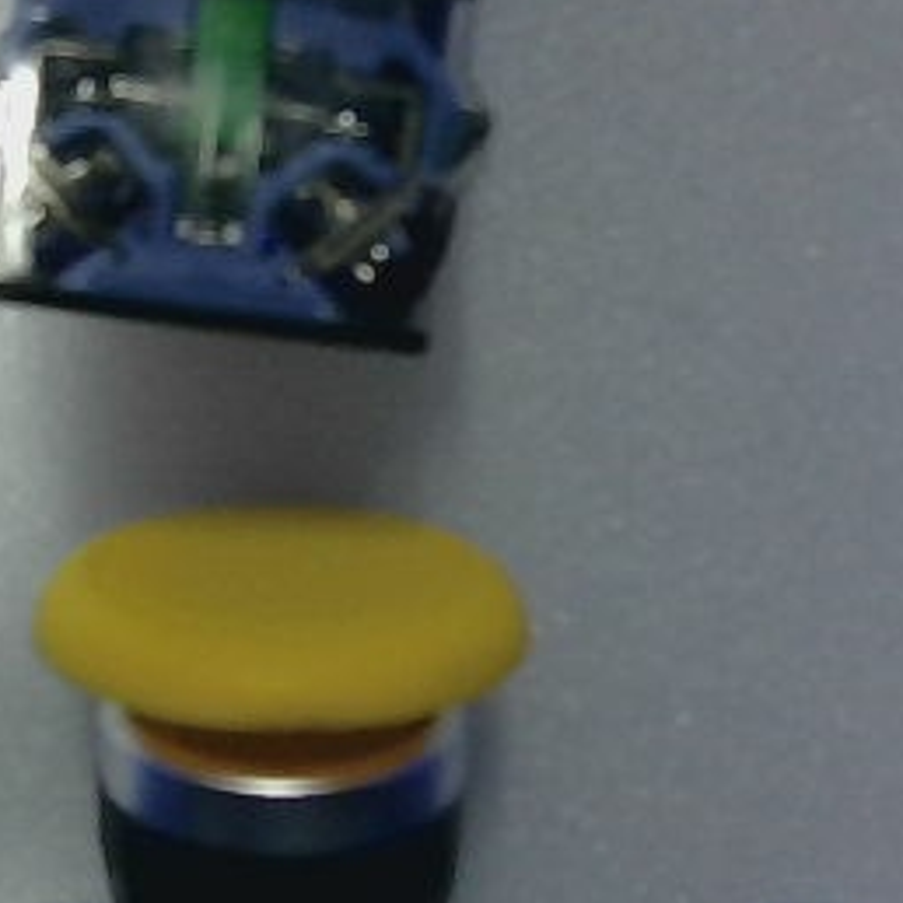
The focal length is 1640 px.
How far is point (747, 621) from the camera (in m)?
0.185
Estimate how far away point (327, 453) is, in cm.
18.0
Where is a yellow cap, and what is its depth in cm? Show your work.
Pixel: (218, 617)
Edges: (36, 619), (523, 619)
Size in the image = 523 - 36 = 487 px
Actual size ≈ 4.7 cm
Distance = focal length * actual size / size in the image = 1640 * 4.7 / 487 = 15.8 cm
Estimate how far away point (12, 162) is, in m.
0.139
